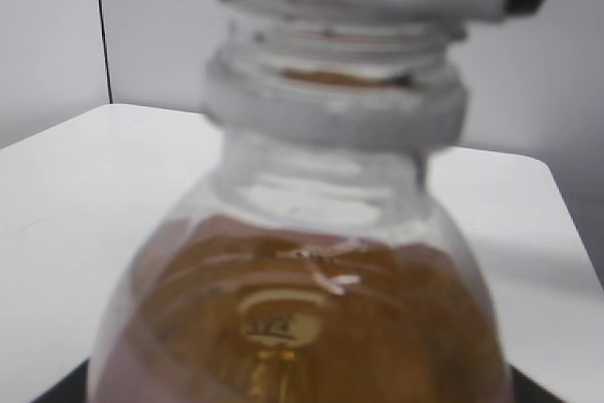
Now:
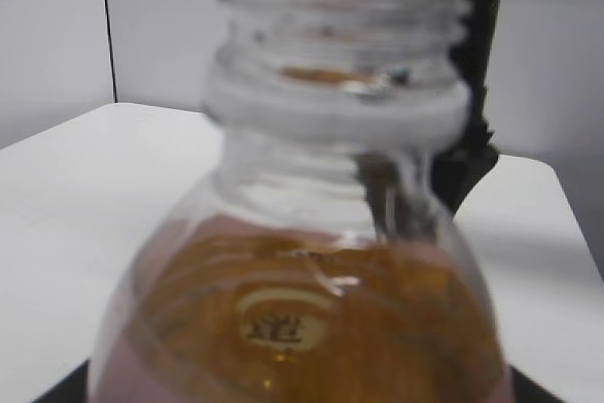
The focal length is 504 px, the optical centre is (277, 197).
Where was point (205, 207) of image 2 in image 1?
[203, 208]
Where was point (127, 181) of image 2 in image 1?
[124, 183]
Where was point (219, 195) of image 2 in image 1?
[217, 195]
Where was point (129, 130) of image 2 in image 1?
[125, 131]
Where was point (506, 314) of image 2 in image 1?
[503, 312]
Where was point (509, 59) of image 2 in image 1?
[504, 58]
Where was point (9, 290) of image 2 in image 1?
[9, 292]
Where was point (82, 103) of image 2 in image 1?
[78, 104]
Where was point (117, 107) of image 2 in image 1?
[113, 108]
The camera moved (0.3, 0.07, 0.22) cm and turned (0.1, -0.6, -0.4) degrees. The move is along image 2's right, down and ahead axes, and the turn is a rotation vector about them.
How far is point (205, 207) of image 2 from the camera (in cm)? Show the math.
In image 1: (203, 208)
Lens distortion: small
Corrected for the turn = (203, 208) rotated by (-0.1, 0.6, 0.4) degrees = (208, 208)
Parallax in x = 208 - 205 = 3 px, too small to triangulate
Estimated depth ≈ 44.0 cm
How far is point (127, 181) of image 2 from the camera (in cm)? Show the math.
In image 1: (124, 183)
Lens distortion: small
Corrected for the turn = (124, 183) rotated by (-0.1, 0.6, 0.4) degrees = (130, 183)
Parallax in x = 130 - 127 = 3 px, too small to triangulate
Estimated depth ≈ 49.2 cm
